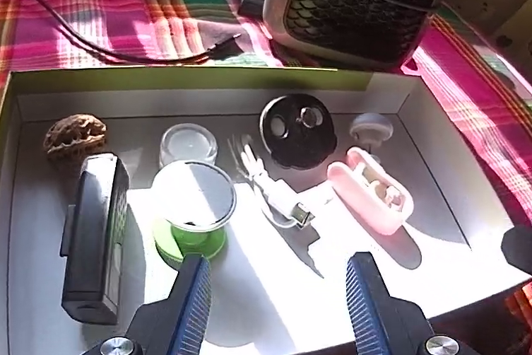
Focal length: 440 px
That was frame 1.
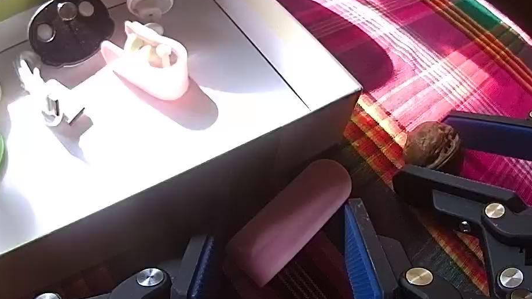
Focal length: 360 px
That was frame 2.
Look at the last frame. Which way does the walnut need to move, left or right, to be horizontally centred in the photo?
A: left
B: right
A
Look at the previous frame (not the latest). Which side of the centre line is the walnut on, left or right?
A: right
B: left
B
